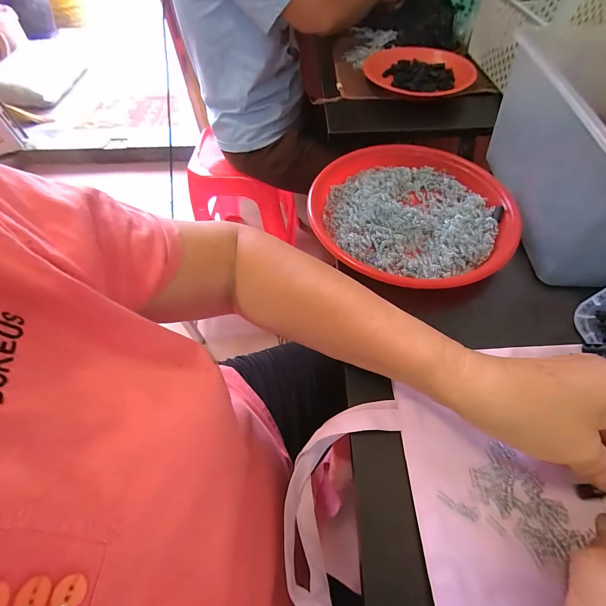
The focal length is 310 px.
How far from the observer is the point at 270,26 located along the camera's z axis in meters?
0.63

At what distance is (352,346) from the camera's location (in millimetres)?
252

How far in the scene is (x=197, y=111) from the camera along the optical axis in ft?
5.30

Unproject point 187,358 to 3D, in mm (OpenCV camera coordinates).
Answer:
(-81, 39, 222)

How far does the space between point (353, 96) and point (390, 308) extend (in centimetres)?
50.4

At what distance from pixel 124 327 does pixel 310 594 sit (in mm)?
224

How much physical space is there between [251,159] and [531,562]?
92.8 centimetres

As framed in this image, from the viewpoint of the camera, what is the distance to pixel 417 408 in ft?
0.87

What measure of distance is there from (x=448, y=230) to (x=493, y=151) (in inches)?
7.35

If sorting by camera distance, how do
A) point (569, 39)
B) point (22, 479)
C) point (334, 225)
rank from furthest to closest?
1. point (569, 39)
2. point (334, 225)
3. point (22, 479)

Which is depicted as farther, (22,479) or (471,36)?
(471,36)

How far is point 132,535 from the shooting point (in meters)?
0.15

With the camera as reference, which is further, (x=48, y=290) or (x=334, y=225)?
(x=334, y=225)

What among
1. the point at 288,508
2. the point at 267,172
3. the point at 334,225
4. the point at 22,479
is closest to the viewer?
the point at 22,479

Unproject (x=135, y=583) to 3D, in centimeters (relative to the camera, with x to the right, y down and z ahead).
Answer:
(-7.7, 13.0, 14.6)

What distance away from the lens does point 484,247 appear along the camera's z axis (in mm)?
351

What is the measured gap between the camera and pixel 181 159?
1.76 meters

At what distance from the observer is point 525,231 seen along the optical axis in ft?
1.21

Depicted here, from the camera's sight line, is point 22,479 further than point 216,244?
No

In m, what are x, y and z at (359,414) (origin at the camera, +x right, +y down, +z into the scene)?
(0.047, 0.094, 0.262)

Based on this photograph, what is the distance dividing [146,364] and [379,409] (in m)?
0.18

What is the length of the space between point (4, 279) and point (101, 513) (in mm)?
116

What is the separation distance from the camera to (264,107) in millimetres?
780
